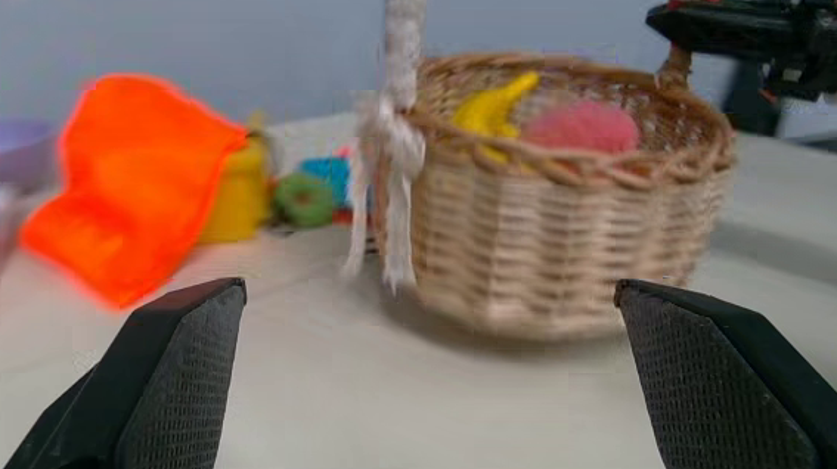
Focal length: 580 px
From end to end, how long is the yellow block @ (239, 210), in centimetres? That's around 8.3 cm.
What's the camera's distance to the basket @ (515, 247), in centimetres? Its depth is about 26.8 cm.
Straight-line distance, the yellow block @ (239, 210) to the basket @ (515, 247), in centimetres? Estimated: 25.8 cm.
